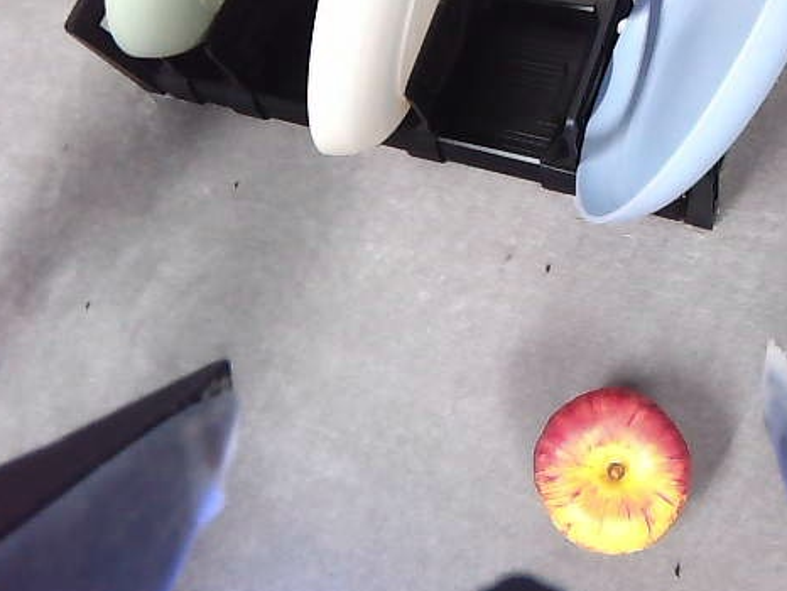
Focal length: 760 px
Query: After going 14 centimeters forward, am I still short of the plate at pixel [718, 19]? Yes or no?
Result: yes
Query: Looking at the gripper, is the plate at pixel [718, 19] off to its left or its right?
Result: right
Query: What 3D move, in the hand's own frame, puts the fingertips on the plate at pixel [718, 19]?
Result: 9.6 centimeters right, 3.9 centimeters up and 24.5 centimeters forward
